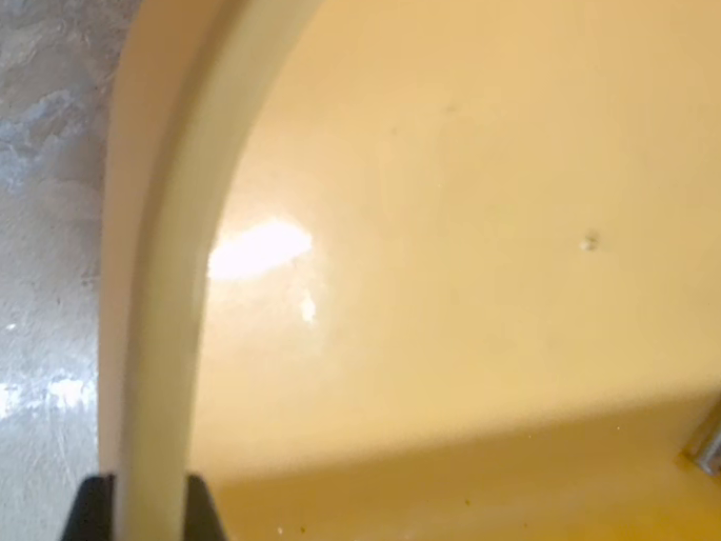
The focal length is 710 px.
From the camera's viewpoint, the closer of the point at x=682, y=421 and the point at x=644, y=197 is the point at x=644, y=197.
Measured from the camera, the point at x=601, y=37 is 172 mm away.
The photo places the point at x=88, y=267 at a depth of 176 mm.
